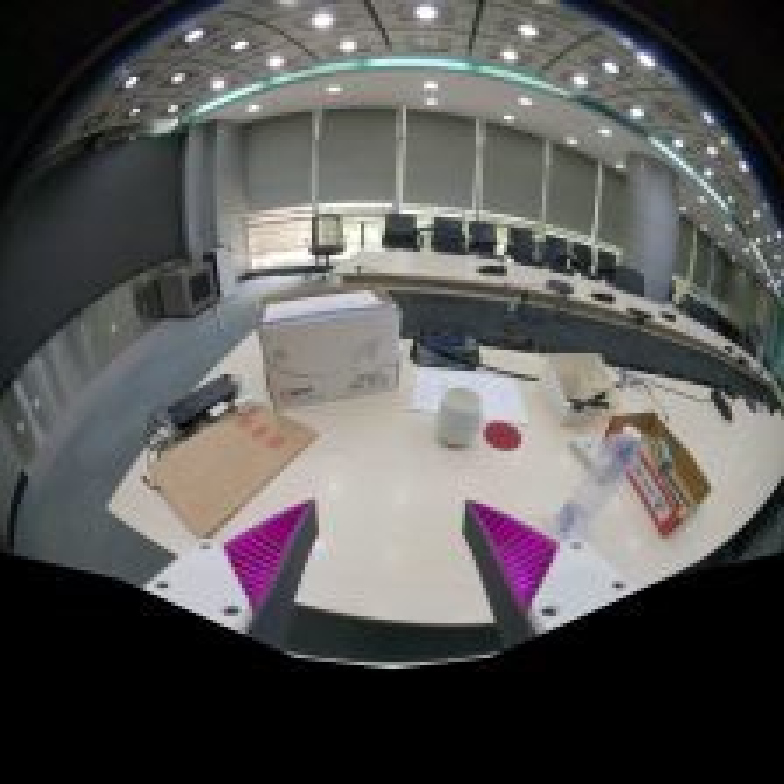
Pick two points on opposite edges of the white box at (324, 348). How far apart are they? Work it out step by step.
True span ≈ 29.9 cm
Endpoints: (264, 353), (397, 342)
Span in the image = sqrt((397 - 264)^2 + (353 - 342)^2) = 133 px
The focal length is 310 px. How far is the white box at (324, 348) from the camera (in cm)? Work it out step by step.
Depth = focal length * true span / span in the image = 310 * 29.9 / 133 = 69.7 cm
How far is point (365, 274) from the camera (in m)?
1.870
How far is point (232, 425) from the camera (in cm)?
64.6
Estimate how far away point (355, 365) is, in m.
0.702
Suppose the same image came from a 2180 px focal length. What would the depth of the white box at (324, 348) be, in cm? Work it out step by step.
Depth = focal length * true span / span in the image = 2180 * 29.9 / 133 = 490.1 cm
